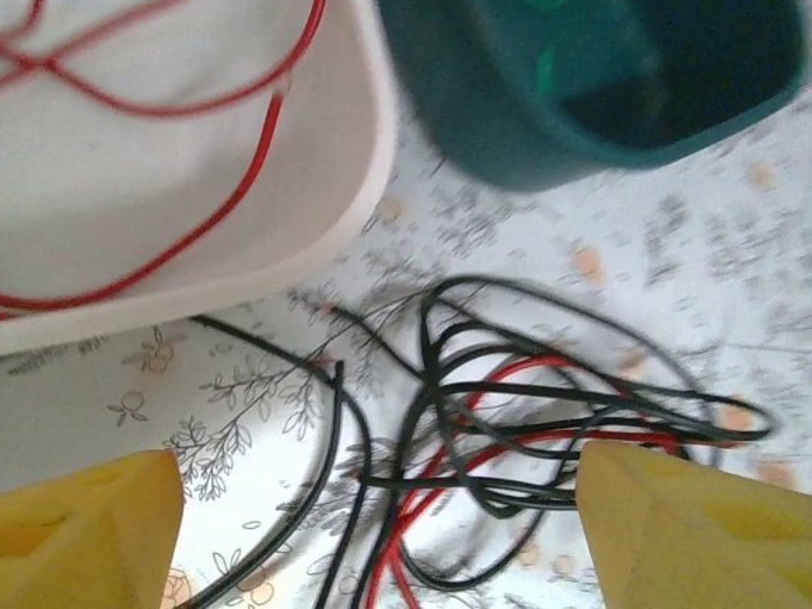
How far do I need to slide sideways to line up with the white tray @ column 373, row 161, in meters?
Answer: 0.001 left
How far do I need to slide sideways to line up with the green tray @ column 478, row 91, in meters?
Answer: 0.032 right
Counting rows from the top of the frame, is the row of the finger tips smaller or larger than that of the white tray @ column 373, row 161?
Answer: larger
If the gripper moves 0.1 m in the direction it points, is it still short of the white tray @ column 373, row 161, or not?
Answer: no
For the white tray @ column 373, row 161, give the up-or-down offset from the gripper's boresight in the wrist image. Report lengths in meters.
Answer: 0.039 up
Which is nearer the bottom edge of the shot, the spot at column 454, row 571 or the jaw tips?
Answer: the spot at column 454, row 571
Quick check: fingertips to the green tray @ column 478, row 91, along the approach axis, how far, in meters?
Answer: 0.108
